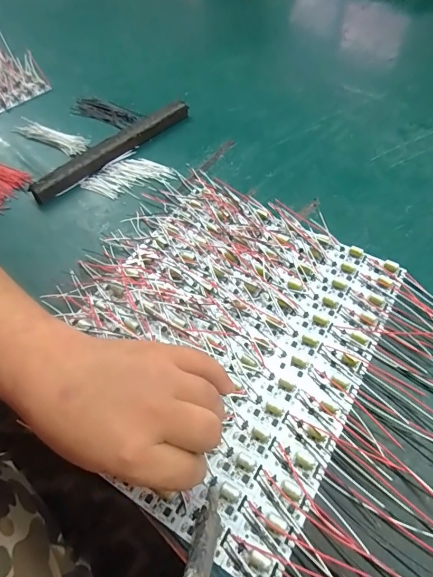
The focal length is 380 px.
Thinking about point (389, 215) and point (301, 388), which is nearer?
point (301, 388)

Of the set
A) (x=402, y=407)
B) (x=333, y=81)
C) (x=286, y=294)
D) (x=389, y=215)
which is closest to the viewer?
(x=402, y=407)

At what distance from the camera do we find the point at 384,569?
23.4 cm

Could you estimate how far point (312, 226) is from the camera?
15.42 inches

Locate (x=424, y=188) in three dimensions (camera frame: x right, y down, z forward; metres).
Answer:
(0.241, -0.117, 0.435)

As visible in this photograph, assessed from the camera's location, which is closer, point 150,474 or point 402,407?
point 150,474

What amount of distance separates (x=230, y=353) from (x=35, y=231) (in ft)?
0.845

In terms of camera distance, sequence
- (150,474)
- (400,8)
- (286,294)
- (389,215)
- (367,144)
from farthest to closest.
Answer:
(400,8)
(367,144)
(389,215)
(286,294)
(150,474)

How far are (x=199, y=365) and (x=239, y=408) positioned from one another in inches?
2.67

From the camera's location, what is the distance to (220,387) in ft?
0.846

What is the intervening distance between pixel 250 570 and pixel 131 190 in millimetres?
378

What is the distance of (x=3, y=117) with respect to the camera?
545mm

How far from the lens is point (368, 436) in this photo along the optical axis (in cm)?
27.9

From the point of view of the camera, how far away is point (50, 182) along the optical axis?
0.430m

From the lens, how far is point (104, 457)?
199 mm

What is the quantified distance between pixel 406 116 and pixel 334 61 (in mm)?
189

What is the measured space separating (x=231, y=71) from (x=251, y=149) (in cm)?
22.7

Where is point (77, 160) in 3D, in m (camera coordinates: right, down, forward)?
(-0.168, -0.156, 0.456)

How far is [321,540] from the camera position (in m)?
0.242

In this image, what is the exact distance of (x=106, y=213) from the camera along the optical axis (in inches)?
16.66

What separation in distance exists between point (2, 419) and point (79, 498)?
12.7 cm

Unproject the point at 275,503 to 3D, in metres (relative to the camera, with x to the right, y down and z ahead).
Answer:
(0.040, 0.146, 0.255)

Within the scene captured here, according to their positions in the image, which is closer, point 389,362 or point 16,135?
point 389,362
